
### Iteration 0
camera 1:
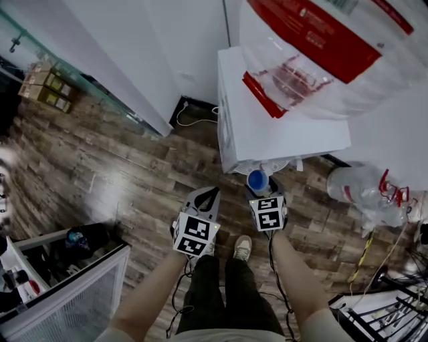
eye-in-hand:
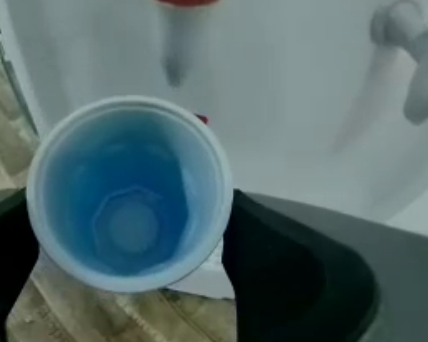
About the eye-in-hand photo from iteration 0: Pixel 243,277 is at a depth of 92 mm.

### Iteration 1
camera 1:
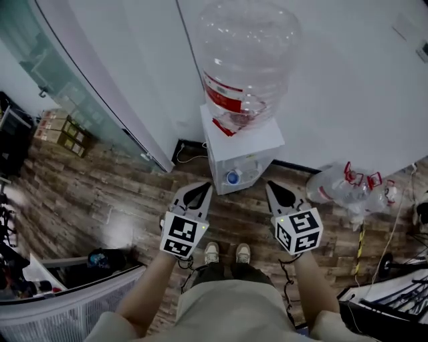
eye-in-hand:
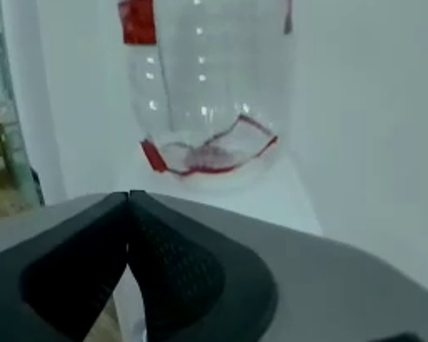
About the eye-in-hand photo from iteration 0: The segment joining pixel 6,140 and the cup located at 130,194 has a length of 893 mm.
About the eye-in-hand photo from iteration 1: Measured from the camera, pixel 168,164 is 371 mm away.
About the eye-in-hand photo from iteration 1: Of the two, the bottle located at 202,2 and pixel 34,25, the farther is pixel 34,25.
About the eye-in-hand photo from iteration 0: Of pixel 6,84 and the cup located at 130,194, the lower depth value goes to the cup located at 130,194.
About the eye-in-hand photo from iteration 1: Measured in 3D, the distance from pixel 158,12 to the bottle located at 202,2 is 49 mm.
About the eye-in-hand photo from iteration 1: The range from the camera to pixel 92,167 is 846 mm.
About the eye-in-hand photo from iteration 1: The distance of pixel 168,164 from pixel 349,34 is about 385 mm.
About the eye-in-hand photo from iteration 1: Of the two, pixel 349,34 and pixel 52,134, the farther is pixel 52,134.
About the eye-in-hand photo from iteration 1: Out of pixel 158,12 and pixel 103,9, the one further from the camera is pixel 103,9.
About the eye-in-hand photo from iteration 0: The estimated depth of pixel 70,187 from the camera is 95 mm.
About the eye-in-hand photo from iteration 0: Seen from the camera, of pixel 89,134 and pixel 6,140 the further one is pixel 6,140.
